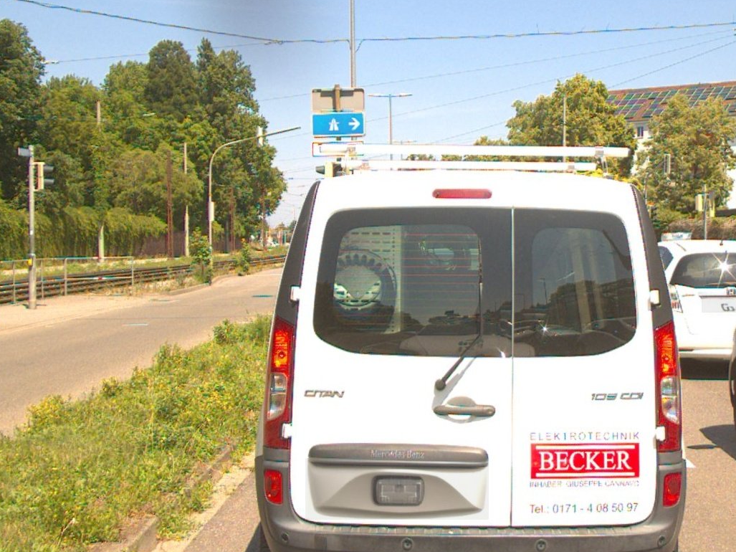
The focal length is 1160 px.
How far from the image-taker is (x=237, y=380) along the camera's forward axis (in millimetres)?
10483

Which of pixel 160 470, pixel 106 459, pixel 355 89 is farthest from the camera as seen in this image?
pixel 355 89

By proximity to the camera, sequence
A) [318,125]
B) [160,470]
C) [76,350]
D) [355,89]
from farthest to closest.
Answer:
[355,89], [318,125], [76,350], [160,470]

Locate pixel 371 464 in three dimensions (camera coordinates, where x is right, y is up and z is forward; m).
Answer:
(0.02, -0.68, 4.41)

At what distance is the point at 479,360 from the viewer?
4352 millimetres

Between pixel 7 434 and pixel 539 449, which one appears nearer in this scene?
pixel 539 449

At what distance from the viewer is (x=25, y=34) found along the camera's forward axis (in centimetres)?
7101

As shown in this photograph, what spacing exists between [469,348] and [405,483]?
527 mm

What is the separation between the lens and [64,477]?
6.55 metres

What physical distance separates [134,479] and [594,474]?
3.03 m

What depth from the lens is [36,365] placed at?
14.9 metres

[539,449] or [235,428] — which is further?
[235,428]

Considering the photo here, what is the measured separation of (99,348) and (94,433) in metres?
9.42

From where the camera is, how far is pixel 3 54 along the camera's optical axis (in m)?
67.8

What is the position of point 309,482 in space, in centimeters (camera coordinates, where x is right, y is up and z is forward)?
(-22, -75, 444)

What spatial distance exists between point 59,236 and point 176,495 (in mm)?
66816

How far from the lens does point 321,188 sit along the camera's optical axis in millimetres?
4424

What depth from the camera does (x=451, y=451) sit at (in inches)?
169

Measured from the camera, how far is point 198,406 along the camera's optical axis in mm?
8336

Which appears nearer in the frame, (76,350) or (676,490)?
(676,490)

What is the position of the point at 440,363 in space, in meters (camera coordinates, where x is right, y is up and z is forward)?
(0.28, -0.32, 4.39)

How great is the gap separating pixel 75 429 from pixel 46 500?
2.06 m

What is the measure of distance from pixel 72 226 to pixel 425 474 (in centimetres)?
7128
